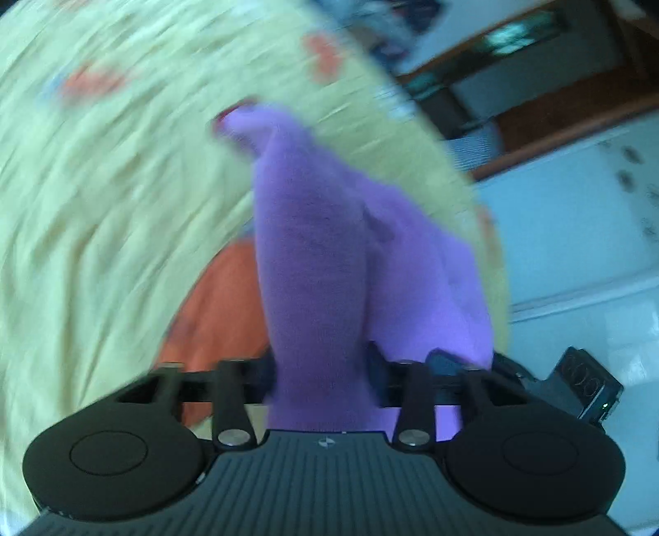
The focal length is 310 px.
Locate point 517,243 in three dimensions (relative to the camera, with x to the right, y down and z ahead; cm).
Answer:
(80.2, -13.8, 109.6)

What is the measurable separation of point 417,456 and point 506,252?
4.291 feet

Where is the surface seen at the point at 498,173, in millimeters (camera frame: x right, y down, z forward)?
(893, -532, 1338)

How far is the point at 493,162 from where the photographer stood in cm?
132.9

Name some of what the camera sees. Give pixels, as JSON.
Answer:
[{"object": "soft purple knitted garment", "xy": [313, 264]}]

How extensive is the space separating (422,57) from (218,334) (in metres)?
2.454

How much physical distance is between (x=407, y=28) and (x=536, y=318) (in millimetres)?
1741

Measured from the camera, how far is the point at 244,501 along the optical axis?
1.61 inches

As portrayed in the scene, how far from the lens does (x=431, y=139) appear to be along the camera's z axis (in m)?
0.651

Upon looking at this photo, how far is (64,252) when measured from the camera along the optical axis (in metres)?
0.166

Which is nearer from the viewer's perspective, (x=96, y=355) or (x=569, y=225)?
(x=96, y=355)

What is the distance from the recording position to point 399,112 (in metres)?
0.579

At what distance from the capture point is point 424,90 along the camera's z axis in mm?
2985

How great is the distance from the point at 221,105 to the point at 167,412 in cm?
32.7

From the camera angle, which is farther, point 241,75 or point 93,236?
point 241,75

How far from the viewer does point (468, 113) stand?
3.349 metres

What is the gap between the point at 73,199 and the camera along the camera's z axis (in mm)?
175

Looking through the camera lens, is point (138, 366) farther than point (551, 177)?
No
